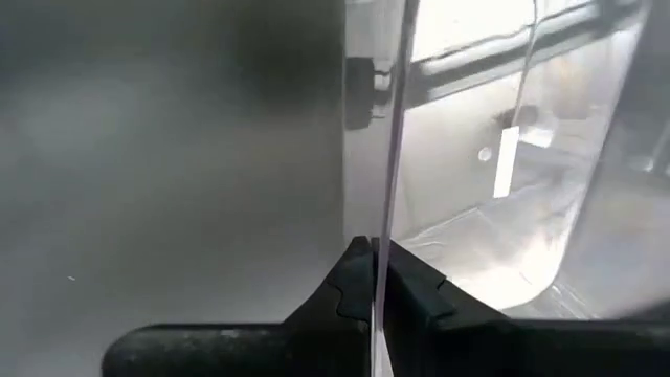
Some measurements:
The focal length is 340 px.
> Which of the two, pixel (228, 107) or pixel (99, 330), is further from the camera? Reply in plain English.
Out of pixel (228, 107) and pixel (99, 330), the one further from the camera is pixel (99, 330).
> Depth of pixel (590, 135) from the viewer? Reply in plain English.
Along the camera's viewing axis, pixel (590, 135) is 19.4 cm out.
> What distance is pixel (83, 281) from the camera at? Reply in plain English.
Seen from the camera, pixel (83, 281) lies at a depth of 17.2 cm.
